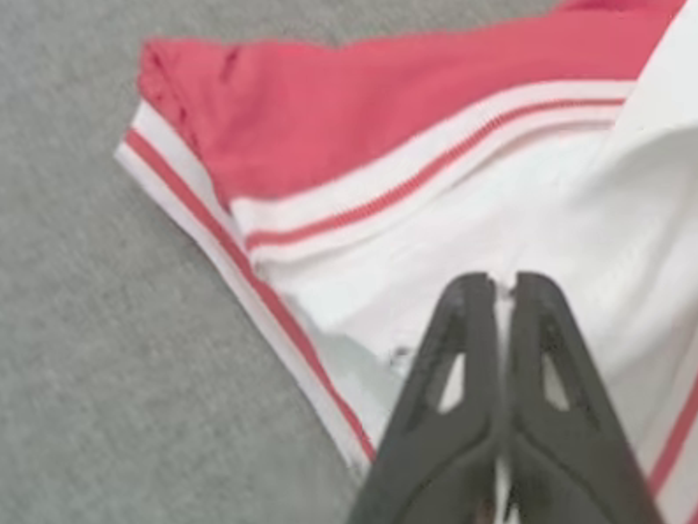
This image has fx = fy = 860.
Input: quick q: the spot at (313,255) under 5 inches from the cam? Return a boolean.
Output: False
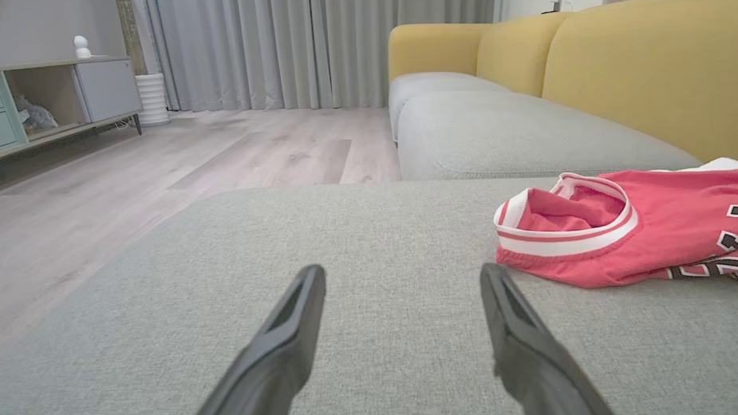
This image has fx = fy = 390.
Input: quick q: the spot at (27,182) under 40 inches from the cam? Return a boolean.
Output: False
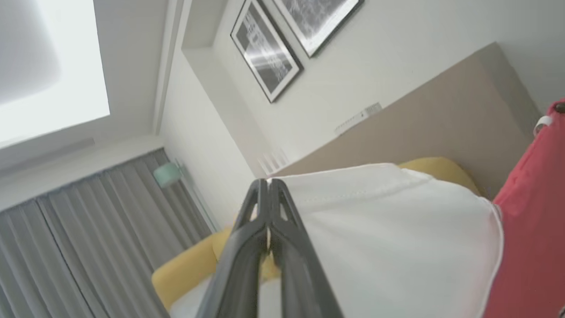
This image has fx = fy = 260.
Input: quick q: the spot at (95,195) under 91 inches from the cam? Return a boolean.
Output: False
